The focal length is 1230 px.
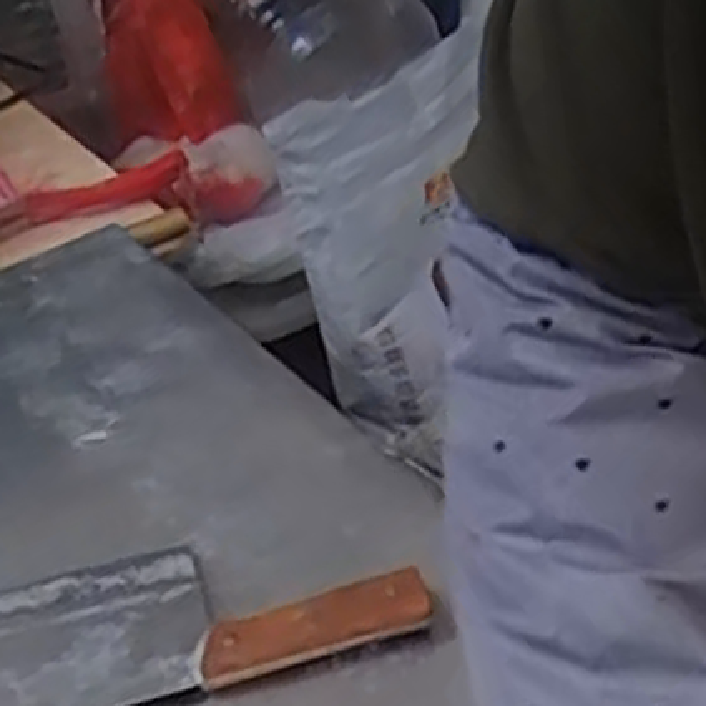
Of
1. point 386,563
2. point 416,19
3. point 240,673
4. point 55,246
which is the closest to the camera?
point 240,673

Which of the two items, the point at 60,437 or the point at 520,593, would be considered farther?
the point at 60,437

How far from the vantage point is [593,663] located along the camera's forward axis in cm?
37.2

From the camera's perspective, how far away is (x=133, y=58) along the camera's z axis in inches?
57.79

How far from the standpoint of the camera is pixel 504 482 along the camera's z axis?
38.8 centimetres

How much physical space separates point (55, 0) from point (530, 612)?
50.46 inches

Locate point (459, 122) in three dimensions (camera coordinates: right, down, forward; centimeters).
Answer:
(11.5, -24.9, 131.4)

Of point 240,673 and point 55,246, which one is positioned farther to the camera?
point 55,246

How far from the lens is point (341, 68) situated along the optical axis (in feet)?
4.872

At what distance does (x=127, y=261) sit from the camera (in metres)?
0.915

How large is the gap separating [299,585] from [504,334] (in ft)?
1.068

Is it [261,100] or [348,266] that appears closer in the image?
[348,266]

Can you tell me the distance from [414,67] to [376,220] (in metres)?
0.167

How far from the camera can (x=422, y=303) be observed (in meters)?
1.346

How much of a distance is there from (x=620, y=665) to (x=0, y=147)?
88.1 centimetres

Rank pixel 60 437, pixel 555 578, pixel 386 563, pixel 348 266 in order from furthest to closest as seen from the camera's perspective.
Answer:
pixel 348 266, pixel 60 437, pixel 386 563, pixel 555 578

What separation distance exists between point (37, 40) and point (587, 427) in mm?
1225

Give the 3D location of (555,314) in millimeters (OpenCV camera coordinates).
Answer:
(62, -12, 376)

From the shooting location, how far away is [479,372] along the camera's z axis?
15.46 inches

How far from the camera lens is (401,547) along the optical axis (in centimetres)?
68.9

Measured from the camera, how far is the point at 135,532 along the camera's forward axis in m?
0.691

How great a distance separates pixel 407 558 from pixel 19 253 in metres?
0.402

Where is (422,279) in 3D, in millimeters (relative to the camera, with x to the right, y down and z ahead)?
(77, -80, 1345)
